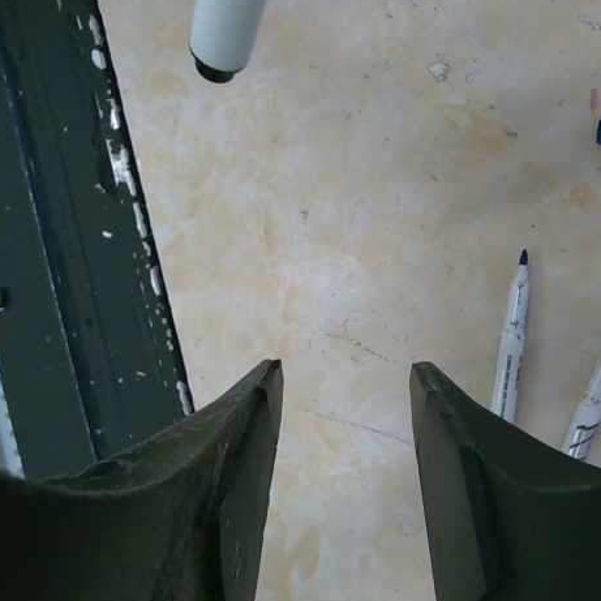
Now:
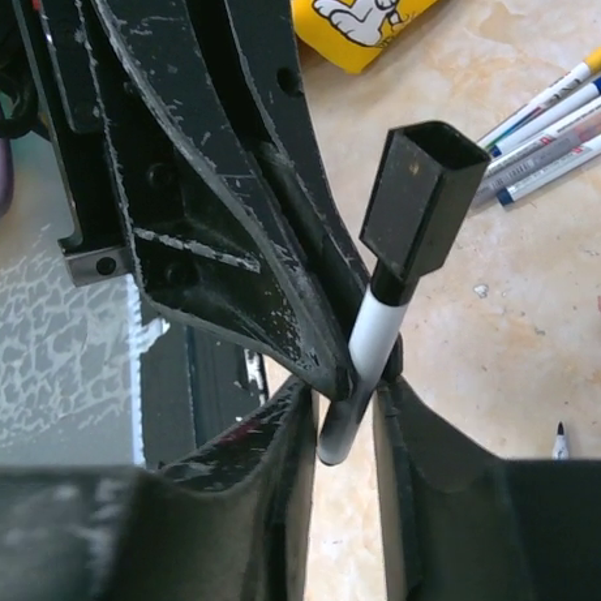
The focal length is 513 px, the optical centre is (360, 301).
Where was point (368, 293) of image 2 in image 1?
moved
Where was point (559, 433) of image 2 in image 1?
[522, 263]
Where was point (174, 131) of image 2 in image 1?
out of view
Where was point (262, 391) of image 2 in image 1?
[135, 198]
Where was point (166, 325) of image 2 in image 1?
out of view
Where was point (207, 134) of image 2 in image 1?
out of view
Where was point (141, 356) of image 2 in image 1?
out of view
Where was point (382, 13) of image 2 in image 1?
out of view
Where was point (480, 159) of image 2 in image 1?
moved
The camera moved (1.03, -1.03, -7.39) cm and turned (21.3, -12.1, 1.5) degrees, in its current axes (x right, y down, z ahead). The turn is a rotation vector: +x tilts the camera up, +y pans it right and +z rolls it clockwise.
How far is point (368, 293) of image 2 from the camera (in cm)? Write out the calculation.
In image 1: it moved, so can't triangulate
Depth ≈ 10.4 cm
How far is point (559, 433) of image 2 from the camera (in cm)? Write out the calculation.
In image 1: (522, 263)
Lens distortion: small
Without the rotation = (522, 263) rotated by (-21.3, 12.1, -1.5) degrees = (665, 459)
Shift in x = 665 - 559 = 106 px
Pixels from centre = 665 - 360 = 305 px
Depth = (focal length × move right - pixels from centre × move ahead) / shift = (513 × 1.03 - 305 × (-7.39)) / 106 = (528.39 - (-2253.95)) / 106 = 2782.34 / 106 = 26.2 cm
